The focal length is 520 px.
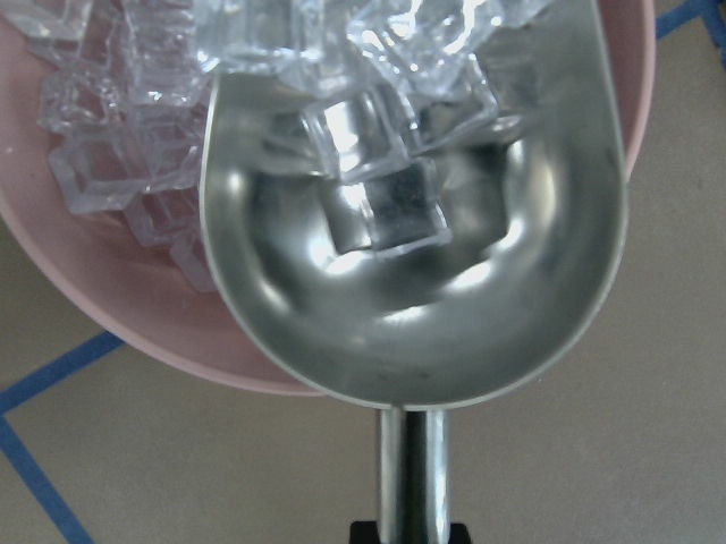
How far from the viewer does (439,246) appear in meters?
0.14

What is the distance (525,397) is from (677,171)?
0.14 metres

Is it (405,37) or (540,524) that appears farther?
(540,524)

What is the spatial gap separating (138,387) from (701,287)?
0.29m

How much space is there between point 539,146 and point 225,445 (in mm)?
201

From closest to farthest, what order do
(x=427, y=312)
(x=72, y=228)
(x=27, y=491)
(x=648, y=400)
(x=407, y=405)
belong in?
(x=407, y=405)
(x=427, y=312)
(x=72, y=228)
(x=27, y=491)
(x=648, y=400)

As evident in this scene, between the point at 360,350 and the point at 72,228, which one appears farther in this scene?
the point at 72,228

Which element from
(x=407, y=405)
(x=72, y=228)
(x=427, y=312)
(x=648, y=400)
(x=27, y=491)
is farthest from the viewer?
(x=648, y=400)

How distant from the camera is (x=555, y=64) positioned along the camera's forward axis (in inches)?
5.52

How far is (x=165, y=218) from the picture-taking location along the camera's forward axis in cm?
18.8

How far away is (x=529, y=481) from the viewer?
273 mm

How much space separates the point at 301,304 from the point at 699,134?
0.782 feet

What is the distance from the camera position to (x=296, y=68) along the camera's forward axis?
0.445 feet

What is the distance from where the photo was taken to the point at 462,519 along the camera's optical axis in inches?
10.67

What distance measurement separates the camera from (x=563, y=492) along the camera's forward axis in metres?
0.28

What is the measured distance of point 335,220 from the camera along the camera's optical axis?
14.1 cm

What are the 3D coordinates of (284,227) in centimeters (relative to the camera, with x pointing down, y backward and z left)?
(-1.1, -13.8, 2.1)

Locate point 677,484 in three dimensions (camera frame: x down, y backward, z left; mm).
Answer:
(116, -282, -169)

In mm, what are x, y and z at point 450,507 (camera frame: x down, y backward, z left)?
(122, -270, -45)

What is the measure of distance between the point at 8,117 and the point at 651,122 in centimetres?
27.0

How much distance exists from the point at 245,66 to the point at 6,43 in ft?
0.26

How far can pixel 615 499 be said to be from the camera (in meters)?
0.28

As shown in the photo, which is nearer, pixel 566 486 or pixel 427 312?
pixel 427 312
